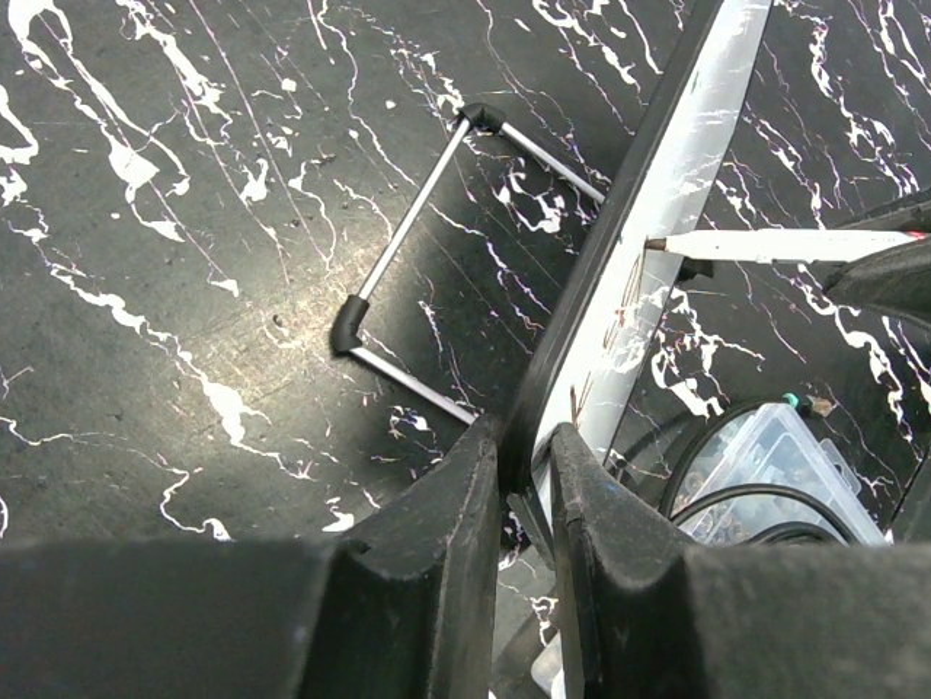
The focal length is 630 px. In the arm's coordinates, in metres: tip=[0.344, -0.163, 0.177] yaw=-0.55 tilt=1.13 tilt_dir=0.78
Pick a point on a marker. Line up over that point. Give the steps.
Marker: at (761, 246)
Where the gripper would land: (370, 453)
Offset right in the picture ≈ 0.070 m
Offset up in the picture ≈ 0.055 m
Picture right, in the arm's axes = (cos(yaw), sin(yaw)) = (cos(-0.55), sin(-0.55)) = (0.853, -0.523)
Picture up, in the arm's axes = (-sin(yaw), cos(yaw)) = (0.523, 0.853)
Move = offset right * picture right + offset up * picture up = 0.070 * (0.853, -0.523) + 0.055 * (0.523, 0.853) = (0.088, 0.010) m
New position = tip + move = (0.344, -0.163) + (0.088, 0.010) = (0.432, -0.153) m
Distance to move = sqrt(0.088^2 + 0.010^2) = 0.089 m
Lined up already (within 0.02 m)? 0.089 >= 0.02, so no
